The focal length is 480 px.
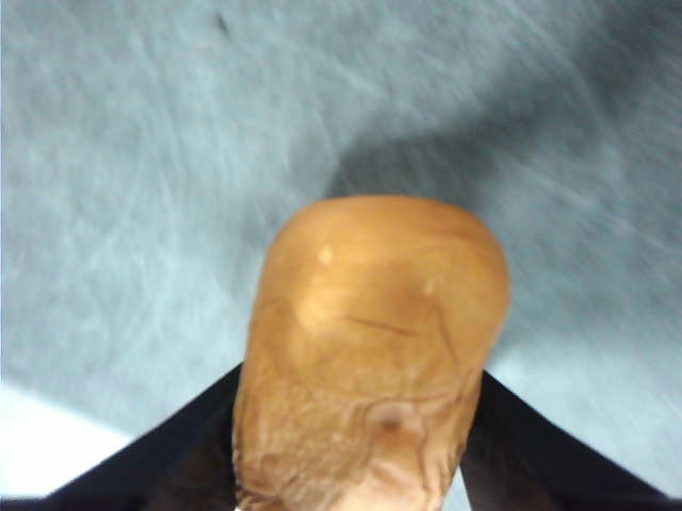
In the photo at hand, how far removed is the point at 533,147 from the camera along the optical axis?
10.3cm

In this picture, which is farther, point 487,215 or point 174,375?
point 174,375

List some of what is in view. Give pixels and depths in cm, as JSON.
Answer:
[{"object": "potato", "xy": [378, 320], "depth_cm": 7.7}]

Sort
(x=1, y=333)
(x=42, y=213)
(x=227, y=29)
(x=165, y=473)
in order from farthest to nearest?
(x=1, y=333) → (x=42, y=213) → (x=227, y=29) → (x=165, y=473)

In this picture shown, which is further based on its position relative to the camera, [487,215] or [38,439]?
[38,439]

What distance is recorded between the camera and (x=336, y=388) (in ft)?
0.26

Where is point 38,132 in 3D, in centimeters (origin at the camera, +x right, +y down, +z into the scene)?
(-7.7, -3.0, 12.0)

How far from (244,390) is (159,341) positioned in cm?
6.8

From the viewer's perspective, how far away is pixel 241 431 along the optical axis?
0.282 feet

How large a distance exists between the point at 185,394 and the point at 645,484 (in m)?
0.12

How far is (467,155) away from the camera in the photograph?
0.346ft

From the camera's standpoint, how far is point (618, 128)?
98mm

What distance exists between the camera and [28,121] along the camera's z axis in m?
0.12

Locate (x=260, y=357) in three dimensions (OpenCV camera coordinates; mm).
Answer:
(-16, 18, 84)

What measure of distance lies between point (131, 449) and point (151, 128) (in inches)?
2.85

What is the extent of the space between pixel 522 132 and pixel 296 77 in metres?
0.05

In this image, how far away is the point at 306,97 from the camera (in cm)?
10.5

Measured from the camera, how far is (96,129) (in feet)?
0.38
